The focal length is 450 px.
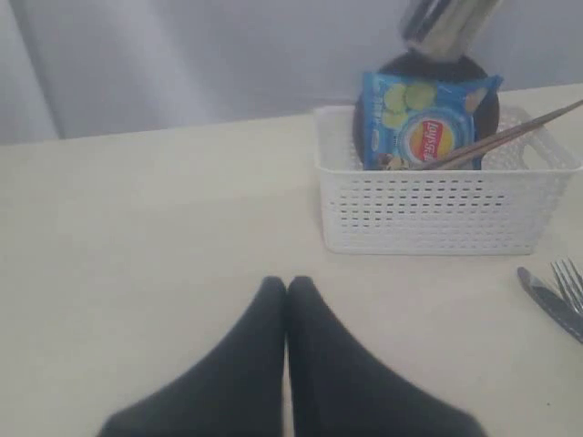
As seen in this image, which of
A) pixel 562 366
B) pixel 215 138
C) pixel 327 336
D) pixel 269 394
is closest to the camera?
pixel 269 394

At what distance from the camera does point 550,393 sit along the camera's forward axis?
11.58 inches

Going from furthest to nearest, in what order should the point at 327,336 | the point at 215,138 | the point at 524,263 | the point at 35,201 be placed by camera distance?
the point at 215,138, the point at 35,201, the point at 524,263, the point at 327,336

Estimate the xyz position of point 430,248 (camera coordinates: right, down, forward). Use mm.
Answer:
(127, 45, 406)

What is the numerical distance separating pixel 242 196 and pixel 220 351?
1.443ft

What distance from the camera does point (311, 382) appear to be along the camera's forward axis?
2.66 inches

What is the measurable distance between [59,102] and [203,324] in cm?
45.9

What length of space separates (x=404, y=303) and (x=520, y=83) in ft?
2.036

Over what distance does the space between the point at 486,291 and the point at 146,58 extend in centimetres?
53.1

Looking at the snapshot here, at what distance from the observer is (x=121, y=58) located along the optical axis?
0.634 m

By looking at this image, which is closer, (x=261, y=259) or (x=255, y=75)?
(x=261, y=259)

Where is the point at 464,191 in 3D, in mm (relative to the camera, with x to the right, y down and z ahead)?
(141, -5, 364)

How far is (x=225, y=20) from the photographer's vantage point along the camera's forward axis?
636mm

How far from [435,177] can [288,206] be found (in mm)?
182

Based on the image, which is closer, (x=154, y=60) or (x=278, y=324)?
(x=278, y=324)

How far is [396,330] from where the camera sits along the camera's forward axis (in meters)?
0.343

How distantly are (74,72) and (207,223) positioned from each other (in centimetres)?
33.5

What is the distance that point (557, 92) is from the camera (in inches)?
31.22

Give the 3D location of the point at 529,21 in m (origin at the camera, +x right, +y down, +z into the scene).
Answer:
(0.393, -0.290, 0.742)

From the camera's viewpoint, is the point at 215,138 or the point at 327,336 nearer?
the point at 327,336

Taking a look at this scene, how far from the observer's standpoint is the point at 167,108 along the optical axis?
0.688 metres

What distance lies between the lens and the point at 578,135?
0.625 meters

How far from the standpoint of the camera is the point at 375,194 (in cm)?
37.4
